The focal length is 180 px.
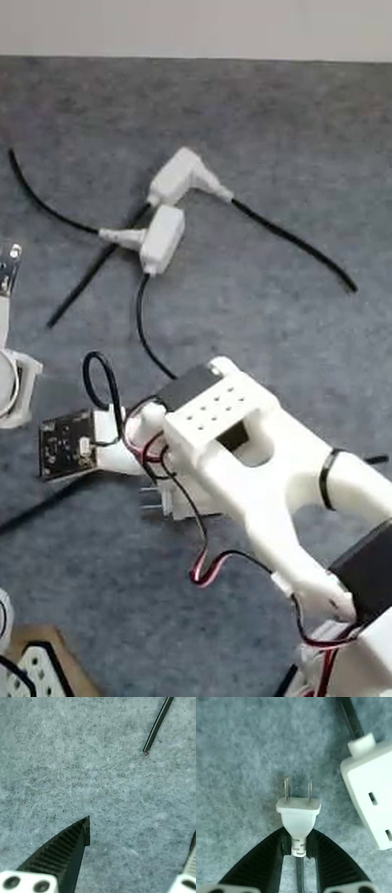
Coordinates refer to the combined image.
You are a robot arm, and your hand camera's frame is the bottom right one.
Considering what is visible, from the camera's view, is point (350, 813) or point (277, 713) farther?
point (350, 813)

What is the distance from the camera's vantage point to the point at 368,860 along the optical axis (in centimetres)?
12.2

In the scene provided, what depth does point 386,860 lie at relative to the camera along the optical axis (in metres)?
0.120

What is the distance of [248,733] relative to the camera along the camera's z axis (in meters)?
0.095

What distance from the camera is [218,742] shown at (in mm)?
100

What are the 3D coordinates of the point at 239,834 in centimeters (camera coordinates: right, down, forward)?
(-3.6, 2.7, 12.7)

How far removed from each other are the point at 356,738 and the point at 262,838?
0.282 ft

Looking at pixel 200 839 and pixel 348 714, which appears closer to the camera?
pixel 348 714

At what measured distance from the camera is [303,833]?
0.109m

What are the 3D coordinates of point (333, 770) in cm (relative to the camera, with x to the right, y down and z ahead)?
(2.2, -1.3, 9.8)

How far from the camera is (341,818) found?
111mm

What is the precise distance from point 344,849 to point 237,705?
105mm

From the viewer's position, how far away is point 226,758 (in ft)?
0.338

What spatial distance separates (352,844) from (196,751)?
0.107 meters

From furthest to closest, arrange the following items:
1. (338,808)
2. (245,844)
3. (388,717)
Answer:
(245,844) → (338,808) → (388,717)

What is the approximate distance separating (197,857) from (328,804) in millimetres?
106

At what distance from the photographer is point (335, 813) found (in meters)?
0.110
